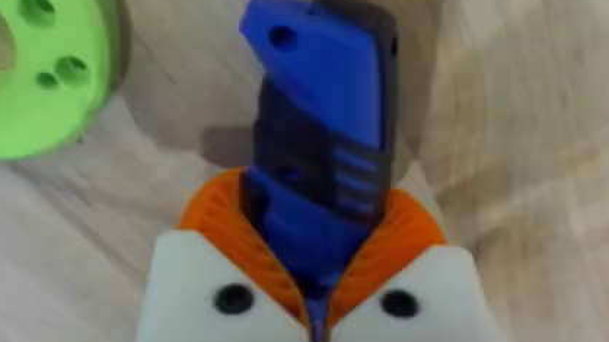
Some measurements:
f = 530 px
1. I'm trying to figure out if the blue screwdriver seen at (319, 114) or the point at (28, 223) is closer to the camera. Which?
the blue screwdriver seen at (319, 114)
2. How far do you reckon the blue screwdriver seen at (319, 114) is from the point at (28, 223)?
about 14.0 centimetres
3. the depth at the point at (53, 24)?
about 15.0 centimetres
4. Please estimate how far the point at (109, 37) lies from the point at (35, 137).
about 4.3 centimetres
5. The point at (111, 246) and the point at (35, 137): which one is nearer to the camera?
the point at (35, 137)
